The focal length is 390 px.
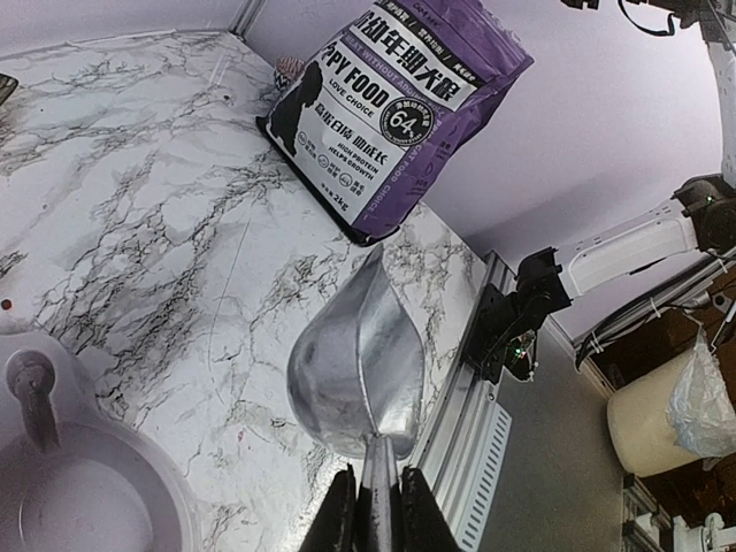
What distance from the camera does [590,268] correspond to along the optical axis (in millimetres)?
445

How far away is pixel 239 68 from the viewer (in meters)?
0.580

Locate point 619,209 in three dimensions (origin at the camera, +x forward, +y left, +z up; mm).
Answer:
(604, -444, 134)

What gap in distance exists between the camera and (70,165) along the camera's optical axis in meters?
0.298

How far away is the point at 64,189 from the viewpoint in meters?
0.284

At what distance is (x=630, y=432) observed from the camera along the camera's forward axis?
1.964ft

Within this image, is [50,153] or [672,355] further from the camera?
[672,355]

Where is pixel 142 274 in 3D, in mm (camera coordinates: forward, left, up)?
(299, 205, 8)

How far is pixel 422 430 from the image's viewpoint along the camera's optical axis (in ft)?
1.294

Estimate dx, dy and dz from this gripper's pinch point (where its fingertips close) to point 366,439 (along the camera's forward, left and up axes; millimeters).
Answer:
(13, 4, 8)

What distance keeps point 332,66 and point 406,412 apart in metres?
0.424

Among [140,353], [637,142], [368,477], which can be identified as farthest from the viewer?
[637,142]

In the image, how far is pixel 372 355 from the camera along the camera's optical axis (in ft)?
0.373

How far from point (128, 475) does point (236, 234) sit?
0.852 ft

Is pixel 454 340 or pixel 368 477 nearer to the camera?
pixel 368 477

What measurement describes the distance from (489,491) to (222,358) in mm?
331

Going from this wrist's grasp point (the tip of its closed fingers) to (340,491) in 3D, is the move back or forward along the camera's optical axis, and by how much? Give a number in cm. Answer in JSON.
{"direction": "back", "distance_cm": 1.7}

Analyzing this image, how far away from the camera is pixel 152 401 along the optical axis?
25.1cm

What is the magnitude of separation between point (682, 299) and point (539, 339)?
0.310 metres

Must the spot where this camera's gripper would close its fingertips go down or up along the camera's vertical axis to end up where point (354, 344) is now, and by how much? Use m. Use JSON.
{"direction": "up", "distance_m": 0.036}

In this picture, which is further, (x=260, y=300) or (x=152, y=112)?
(x=152, y=112)

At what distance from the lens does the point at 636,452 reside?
1.912ft

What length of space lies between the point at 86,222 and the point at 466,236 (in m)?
0.653

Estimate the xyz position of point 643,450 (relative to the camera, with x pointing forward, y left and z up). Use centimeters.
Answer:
(57.1, -51.0, -31.7)

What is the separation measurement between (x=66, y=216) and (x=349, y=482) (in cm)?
35.5

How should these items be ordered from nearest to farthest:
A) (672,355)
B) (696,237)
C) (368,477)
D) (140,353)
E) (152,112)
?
(368,477), (140,353), (696,237), (152,112), (672,355)

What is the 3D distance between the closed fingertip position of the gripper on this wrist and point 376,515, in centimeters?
2.4
